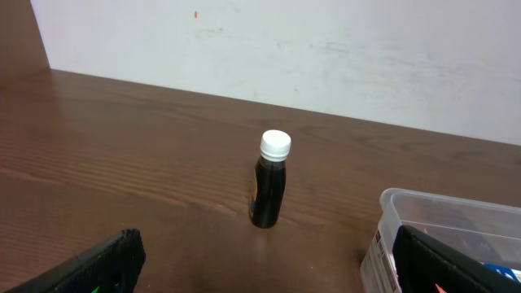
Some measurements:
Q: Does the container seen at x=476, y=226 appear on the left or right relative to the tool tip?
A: right
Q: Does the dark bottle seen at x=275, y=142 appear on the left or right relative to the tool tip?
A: right
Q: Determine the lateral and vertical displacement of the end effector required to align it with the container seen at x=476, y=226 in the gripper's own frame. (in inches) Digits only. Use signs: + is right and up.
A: [8.0, -4.1]
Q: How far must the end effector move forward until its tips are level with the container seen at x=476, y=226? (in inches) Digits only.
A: 4.7
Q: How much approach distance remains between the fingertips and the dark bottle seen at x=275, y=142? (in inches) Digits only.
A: 6.5
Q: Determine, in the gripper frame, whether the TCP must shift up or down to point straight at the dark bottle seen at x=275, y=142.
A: down
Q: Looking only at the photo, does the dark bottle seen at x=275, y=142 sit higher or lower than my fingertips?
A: higher
